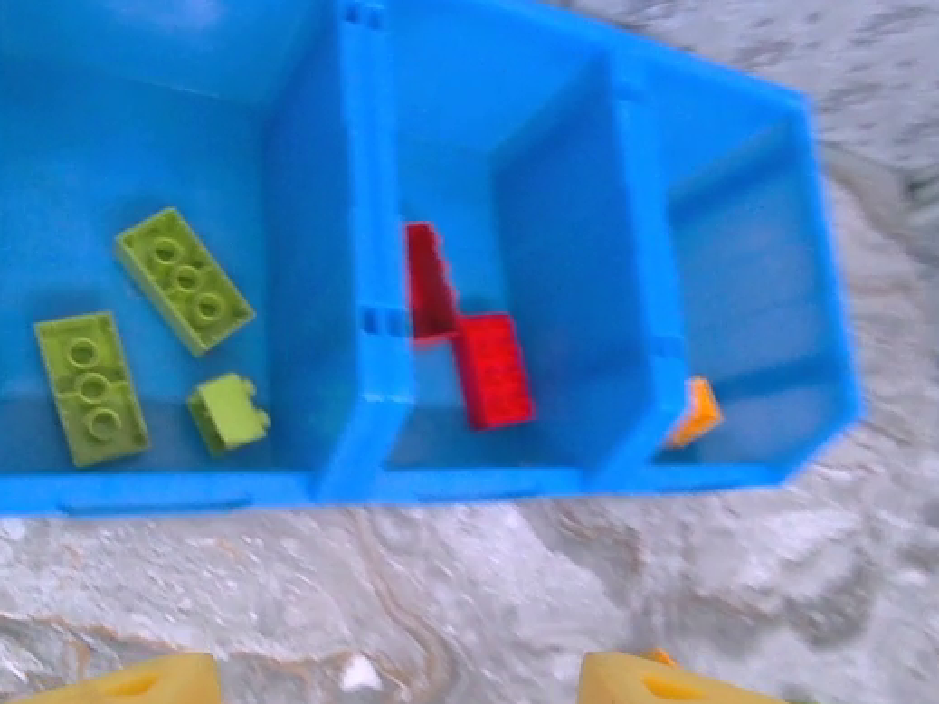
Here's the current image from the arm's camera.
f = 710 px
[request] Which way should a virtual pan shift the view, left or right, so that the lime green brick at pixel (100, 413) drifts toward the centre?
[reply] left
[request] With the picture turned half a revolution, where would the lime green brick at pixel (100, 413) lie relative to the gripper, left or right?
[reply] right
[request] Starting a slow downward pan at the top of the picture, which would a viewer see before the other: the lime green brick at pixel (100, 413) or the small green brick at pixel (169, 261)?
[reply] the small green brick
